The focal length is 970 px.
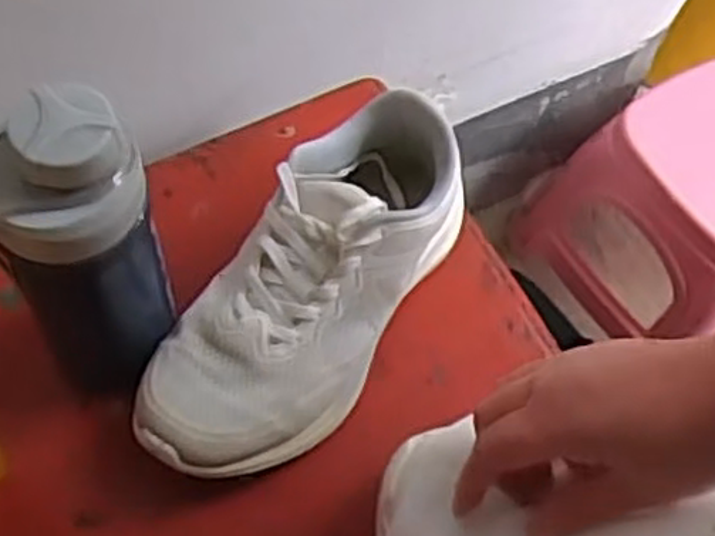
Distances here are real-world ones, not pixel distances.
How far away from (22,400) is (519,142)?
67.1cm

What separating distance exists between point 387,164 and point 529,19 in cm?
32.0

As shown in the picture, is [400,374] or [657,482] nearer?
[657,482]

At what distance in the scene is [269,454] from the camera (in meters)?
0.512

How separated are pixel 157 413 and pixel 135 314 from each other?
0.055 meters

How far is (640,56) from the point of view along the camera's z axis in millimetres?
1005

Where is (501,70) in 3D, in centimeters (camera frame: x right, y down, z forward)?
(13.3, -18.3, 89.4)

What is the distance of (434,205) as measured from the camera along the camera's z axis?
0.528m

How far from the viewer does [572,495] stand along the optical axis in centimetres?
41.8

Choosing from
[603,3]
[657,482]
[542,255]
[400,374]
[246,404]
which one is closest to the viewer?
[657,482]

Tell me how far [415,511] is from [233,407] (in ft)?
0.350

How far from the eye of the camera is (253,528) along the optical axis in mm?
517

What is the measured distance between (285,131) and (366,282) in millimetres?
156

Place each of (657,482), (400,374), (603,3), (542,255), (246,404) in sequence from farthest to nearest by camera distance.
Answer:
(542,255) > (603,3) > (400,374) > (246,404) > (657,482)

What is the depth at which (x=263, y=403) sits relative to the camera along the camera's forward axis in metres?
0.503

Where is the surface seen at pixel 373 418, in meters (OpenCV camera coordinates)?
(0.009, 0.084, 0.547)

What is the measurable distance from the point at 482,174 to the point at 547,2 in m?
0.278

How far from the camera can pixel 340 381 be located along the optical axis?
51.8cm

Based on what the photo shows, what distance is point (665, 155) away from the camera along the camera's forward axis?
941mm

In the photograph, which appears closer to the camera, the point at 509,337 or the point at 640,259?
the point at 509,337

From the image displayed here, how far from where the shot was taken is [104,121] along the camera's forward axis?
381 millimetres

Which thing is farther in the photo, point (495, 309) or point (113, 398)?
point (495, 309)

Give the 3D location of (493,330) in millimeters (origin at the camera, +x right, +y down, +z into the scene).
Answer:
(82, 38, 586)
